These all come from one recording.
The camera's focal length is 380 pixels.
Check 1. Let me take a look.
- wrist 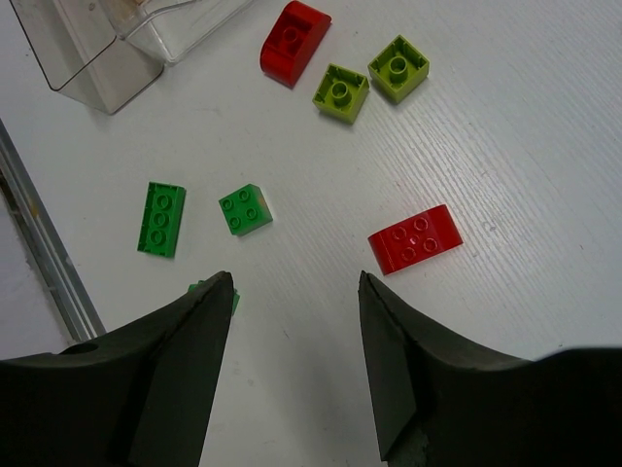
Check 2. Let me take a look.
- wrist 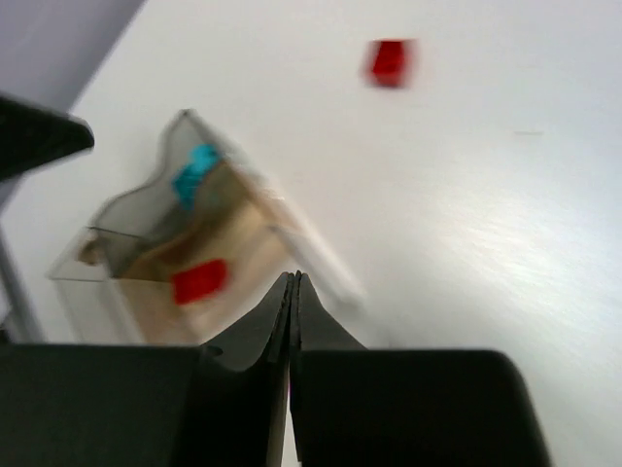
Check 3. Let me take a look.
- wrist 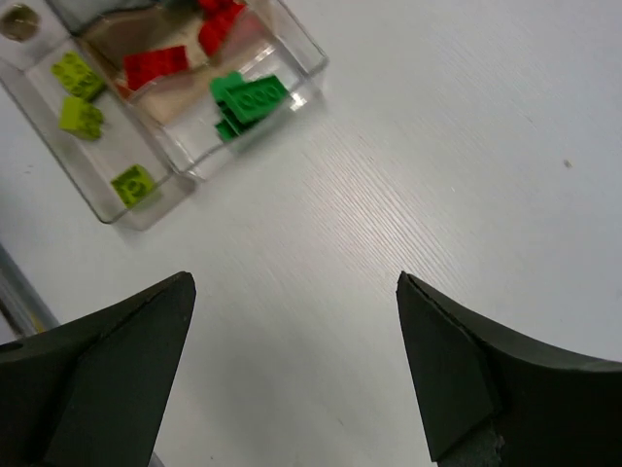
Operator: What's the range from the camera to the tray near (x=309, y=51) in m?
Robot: approx. 0.366 m
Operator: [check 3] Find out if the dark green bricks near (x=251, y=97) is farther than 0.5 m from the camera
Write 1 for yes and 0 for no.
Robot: 0
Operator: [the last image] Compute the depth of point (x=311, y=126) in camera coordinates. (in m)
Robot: approx. 0.379 m
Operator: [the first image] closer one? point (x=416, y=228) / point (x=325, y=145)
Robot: point (x=416, y=228)
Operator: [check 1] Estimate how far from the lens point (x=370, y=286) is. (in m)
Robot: approx. 0.131 m
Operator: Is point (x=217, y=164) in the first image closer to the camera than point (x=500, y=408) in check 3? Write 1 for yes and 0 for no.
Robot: 0
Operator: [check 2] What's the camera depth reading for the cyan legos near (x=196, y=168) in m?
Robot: approx. 0.378 m
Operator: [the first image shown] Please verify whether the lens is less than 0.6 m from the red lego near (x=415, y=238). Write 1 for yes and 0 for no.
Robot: 1
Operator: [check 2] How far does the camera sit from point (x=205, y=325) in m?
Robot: approx. 0.384 m
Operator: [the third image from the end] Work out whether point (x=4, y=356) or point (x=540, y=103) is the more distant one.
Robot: point (x=4, y=356)
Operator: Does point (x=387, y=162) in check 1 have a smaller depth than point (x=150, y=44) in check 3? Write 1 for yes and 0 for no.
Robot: 1
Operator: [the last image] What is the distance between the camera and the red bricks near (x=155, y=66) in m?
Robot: approx. 0.369 m
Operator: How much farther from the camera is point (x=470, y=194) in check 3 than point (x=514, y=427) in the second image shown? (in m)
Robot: 0.333 m
